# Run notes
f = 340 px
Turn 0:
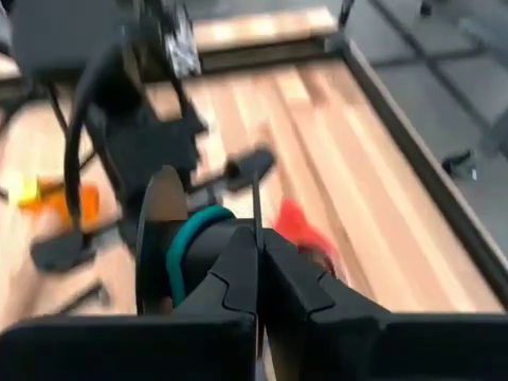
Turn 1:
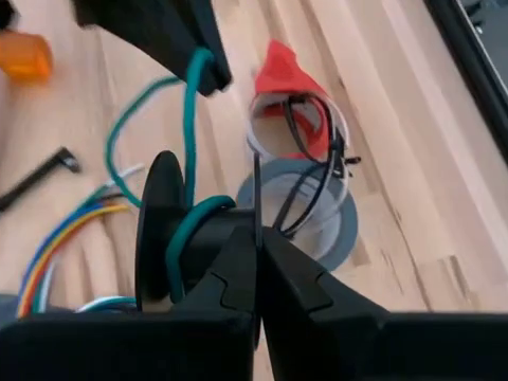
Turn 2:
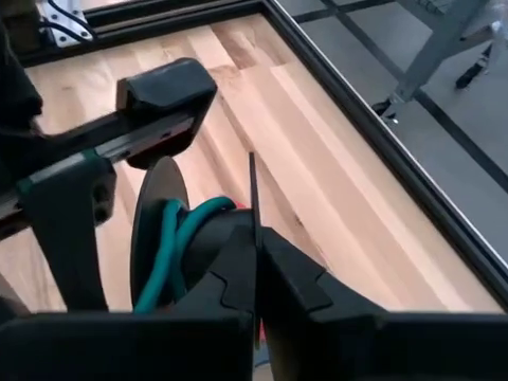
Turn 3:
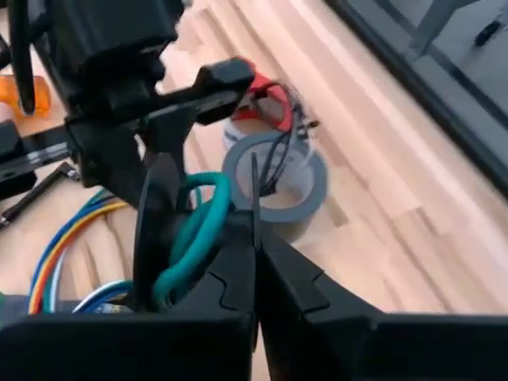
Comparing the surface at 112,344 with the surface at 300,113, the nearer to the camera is the surface at 112,344.
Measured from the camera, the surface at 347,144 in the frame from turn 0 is 570 mm away.
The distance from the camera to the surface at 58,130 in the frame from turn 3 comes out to 186 mm.
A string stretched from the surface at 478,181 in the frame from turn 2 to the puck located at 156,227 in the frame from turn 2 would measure 1697 mm.
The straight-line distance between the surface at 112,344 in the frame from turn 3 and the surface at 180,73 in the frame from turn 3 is 508 mm.
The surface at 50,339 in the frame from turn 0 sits 32 mm from the camera.
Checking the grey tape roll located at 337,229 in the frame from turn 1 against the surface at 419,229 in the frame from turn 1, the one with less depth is the grey tape roll located at 337,229 in the frame from turn 1.
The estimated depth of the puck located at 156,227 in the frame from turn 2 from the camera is 117 mm.
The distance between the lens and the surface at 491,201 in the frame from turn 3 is 433 mm.
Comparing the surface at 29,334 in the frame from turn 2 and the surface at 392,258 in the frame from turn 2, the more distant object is the surface at 392,258 in the frame from turn 2.
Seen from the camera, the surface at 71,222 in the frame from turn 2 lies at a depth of 100 mm.
